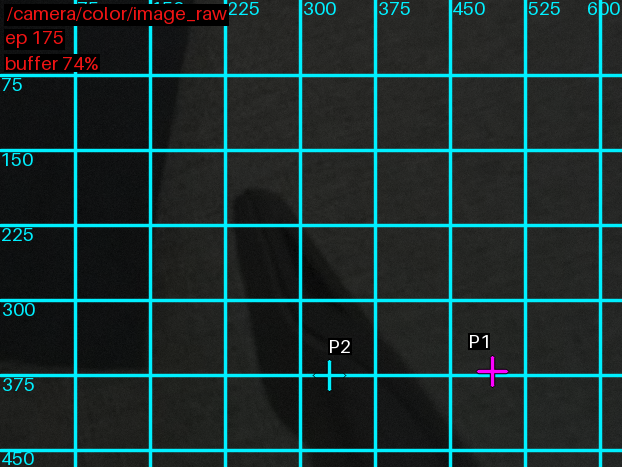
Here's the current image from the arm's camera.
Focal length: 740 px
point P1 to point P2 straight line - 6.0 cm
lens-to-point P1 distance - 13.8 cm
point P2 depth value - 8.4 cm
